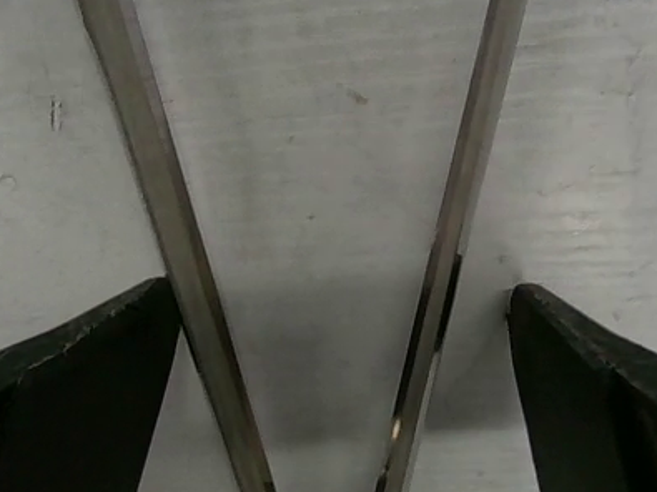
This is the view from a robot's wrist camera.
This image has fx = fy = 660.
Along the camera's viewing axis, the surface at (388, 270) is 15.2 centimetres out.
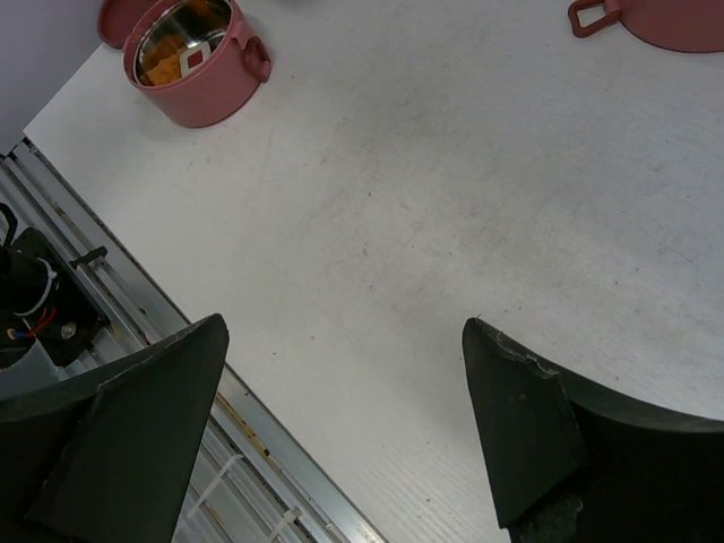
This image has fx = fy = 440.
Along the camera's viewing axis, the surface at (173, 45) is 51.6 centimetres out.
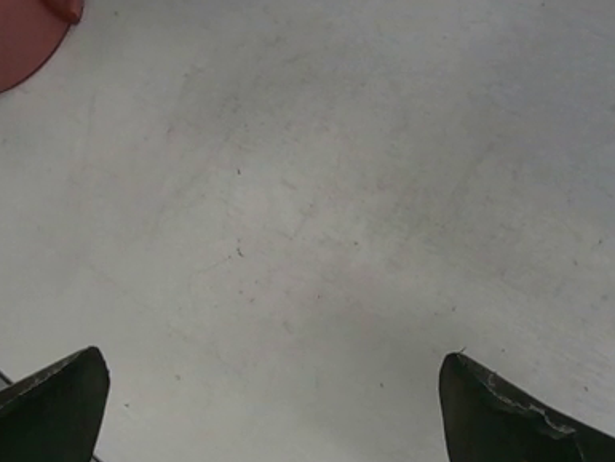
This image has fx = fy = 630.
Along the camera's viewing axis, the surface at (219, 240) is 40.7 centimetres out.
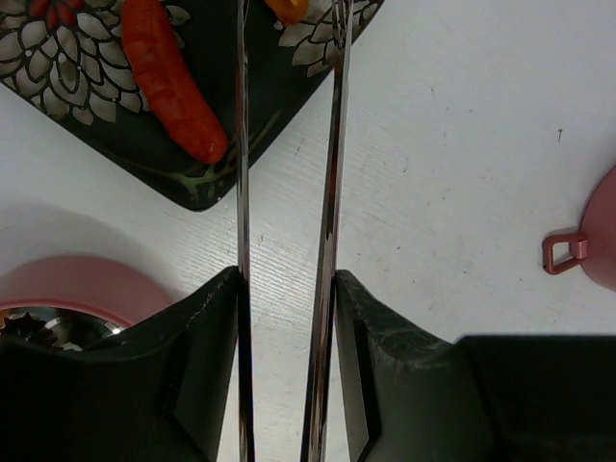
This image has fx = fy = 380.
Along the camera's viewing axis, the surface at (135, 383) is 5.5 centimetres out.
